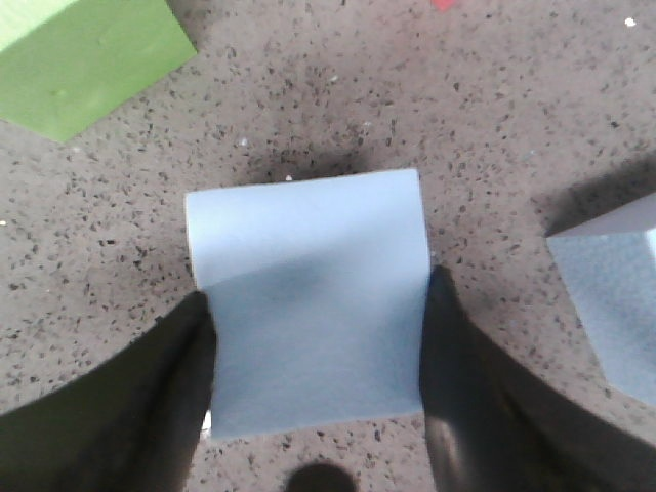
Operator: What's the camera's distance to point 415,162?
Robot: Roughly 18.7 cm.
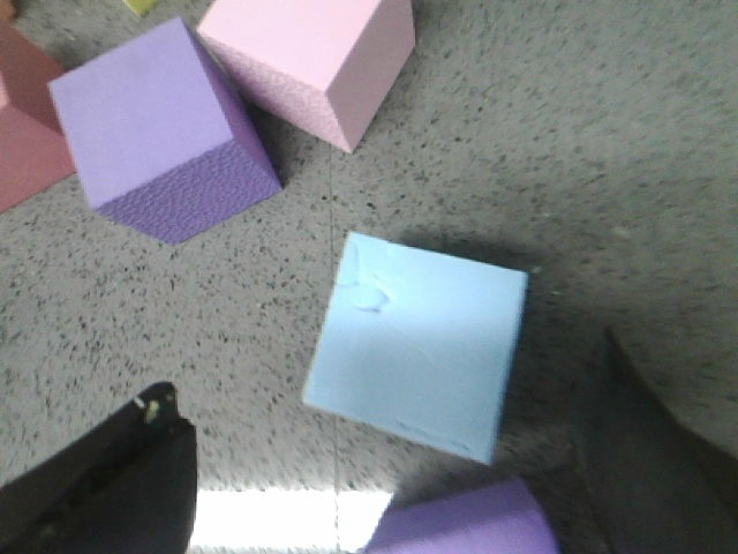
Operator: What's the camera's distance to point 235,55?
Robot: Roughly 22.2 cm.
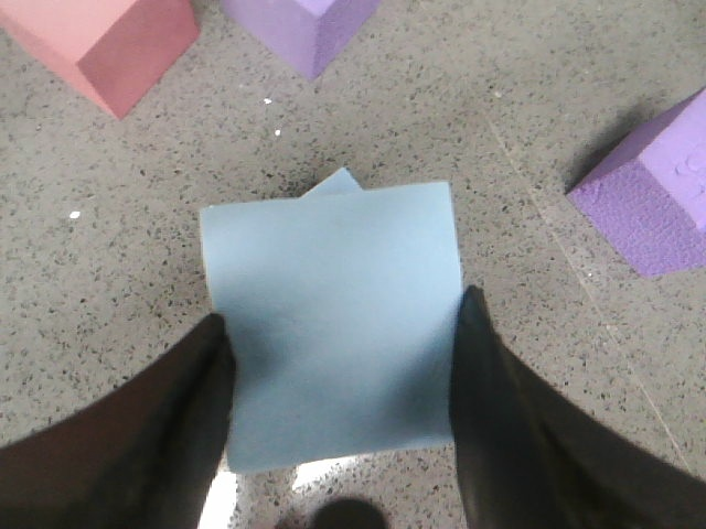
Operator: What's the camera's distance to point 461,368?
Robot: Roughly 11.5 cm.
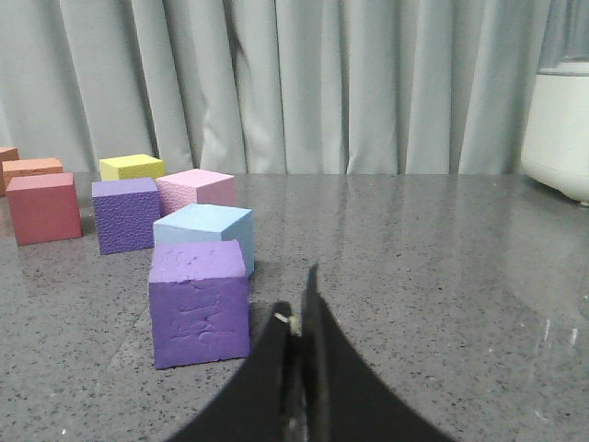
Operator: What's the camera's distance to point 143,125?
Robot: Roughly 75.6 cm.
